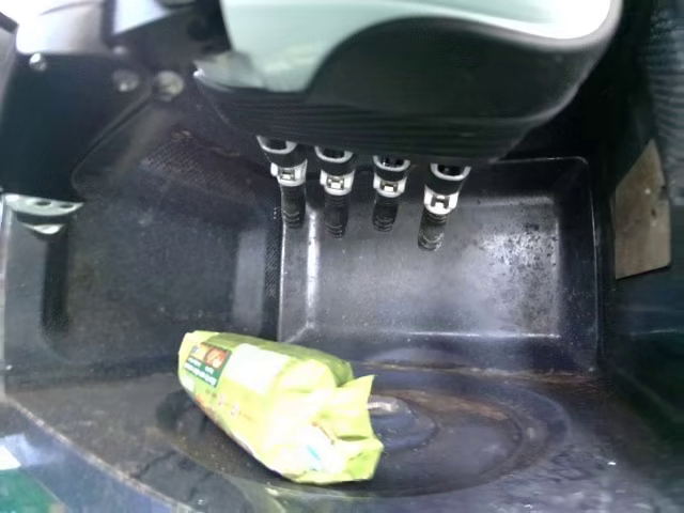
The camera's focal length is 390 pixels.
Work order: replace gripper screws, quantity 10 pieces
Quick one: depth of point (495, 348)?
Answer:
0.319 m
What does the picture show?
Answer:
A yellow-green packet lies on a dark surface below a robotic hand with several black and white fingers.
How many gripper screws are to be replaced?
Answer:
10 pieces
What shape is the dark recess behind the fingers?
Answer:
roughly rectangular
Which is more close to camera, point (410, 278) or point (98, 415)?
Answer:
Point (98, 415)
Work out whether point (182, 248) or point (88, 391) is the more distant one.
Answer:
Point (182, 248)
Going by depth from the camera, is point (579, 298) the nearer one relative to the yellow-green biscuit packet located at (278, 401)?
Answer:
No
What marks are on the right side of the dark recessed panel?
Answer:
small pale speckles
